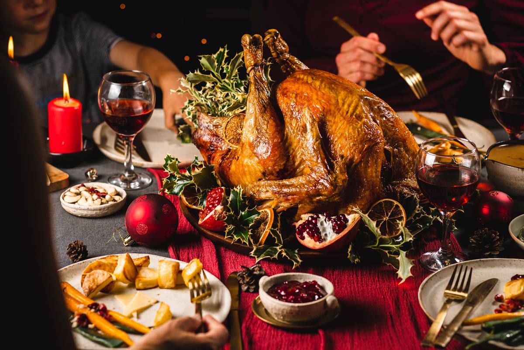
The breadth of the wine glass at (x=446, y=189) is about 0.071 m.
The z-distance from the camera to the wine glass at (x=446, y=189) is 1.000 m.
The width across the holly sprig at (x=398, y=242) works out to 0.117 m.
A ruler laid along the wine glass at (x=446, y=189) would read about 0.173 m.
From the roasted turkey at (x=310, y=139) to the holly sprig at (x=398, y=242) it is 0.188 m.
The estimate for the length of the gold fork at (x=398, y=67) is 0.232 m.
